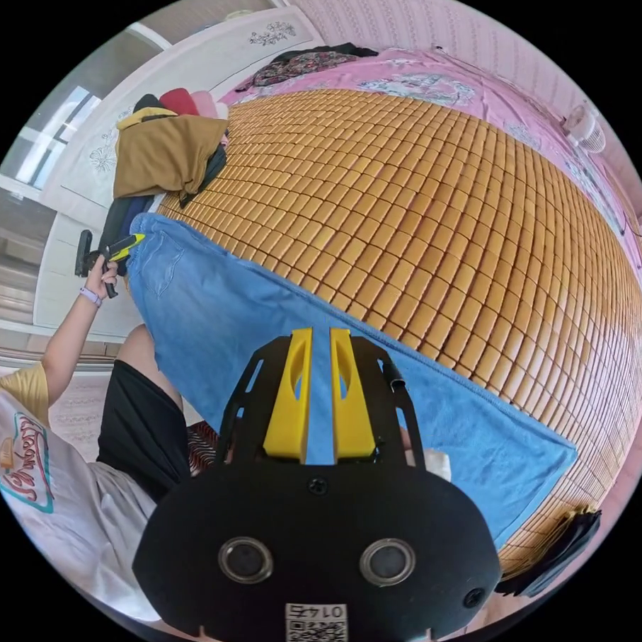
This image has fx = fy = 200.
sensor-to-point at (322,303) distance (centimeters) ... 26.9
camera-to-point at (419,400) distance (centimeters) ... 21.4
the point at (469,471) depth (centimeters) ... 17.6
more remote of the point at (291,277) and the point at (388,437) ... point at (291,277)
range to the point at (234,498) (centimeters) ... 3.7
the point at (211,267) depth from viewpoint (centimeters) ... 32.1
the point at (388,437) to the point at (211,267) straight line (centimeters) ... 37.0
